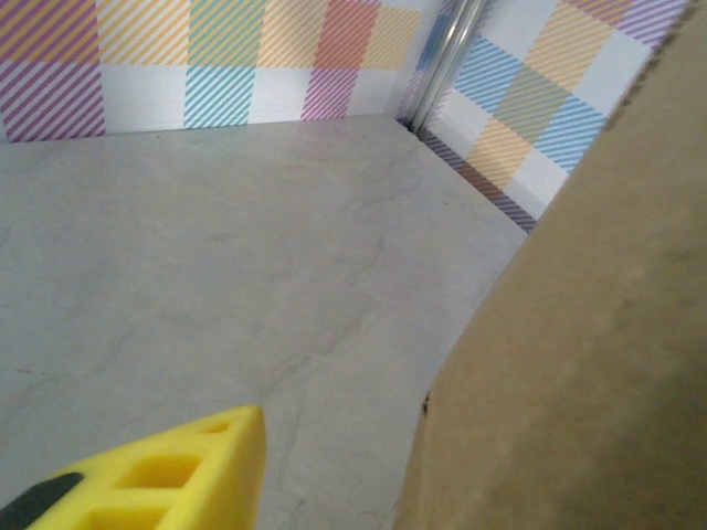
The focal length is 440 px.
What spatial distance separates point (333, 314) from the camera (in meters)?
0.401

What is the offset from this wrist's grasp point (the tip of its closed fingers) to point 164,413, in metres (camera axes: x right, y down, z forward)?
(-0.124, 0.064, 0.198)

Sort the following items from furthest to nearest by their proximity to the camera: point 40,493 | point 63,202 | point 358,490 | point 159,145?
1. point 159,145
2. point 63,202
3. point 358,490
4. point 40,493

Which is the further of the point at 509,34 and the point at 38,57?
the point at 509,34

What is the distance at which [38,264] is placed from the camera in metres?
0.337

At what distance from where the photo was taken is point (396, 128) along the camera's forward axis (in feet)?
2.377

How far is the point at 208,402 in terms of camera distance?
30.6 centimetres

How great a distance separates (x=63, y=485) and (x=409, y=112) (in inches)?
31.26

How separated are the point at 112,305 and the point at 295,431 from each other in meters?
0.171

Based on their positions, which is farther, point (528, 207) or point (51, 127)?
point (528, 207)

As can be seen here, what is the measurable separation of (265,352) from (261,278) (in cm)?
7.9

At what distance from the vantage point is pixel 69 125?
0.443 metres

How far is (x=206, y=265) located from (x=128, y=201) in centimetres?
10.6

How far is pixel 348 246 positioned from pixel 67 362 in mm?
278

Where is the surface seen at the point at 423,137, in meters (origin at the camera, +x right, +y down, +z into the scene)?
(0.139, -0.235, 0.791)

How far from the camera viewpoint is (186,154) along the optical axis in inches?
19.42

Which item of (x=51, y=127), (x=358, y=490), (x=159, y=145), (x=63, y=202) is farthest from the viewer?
(x=159, y=145)

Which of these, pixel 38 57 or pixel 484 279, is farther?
pixel 484 279

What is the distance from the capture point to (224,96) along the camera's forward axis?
0.532 meters

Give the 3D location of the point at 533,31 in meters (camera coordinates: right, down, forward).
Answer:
(0.269, -0.340, 0.621)

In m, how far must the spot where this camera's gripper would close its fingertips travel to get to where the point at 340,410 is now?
0.255

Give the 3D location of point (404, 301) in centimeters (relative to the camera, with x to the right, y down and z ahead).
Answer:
(5.9, 3.6, 44.2)

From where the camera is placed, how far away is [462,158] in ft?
2.503

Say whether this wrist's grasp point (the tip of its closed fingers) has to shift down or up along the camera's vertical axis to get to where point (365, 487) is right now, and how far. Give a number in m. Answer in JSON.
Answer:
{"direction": "down", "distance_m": 0.119}

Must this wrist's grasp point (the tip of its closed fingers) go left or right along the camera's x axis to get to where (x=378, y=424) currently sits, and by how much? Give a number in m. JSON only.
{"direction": "right", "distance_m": 0.023}

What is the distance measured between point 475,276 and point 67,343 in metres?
0.408

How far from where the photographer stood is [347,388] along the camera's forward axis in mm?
351
